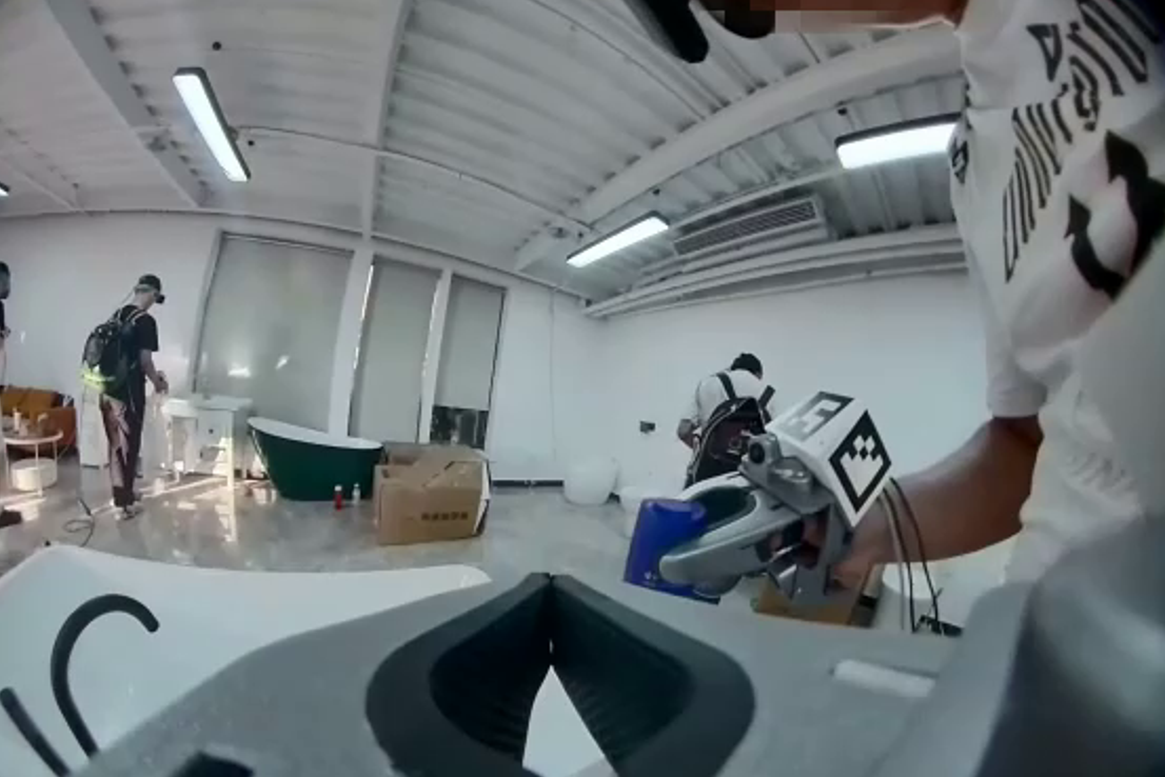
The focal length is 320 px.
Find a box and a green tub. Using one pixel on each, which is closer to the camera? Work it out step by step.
Box: at (426, 497), depth ~ 218.2 cm
Green tub: at (314, 455), depth ~ 245.4 cm
Compare the depths: 218.2 < 245.4
Closer to the camera: box
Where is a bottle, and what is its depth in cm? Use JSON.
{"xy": [662, 540], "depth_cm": 21.0}
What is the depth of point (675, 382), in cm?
355.3
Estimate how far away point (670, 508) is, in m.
0.21
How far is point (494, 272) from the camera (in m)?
3.86
